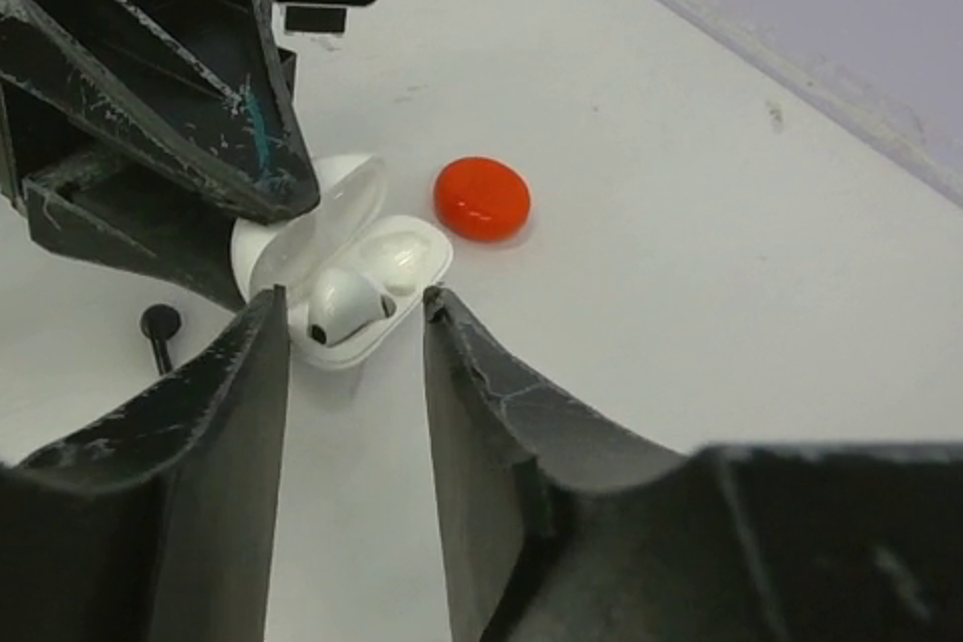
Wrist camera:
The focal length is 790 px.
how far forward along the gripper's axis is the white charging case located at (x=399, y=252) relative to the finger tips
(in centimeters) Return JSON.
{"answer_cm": 2}
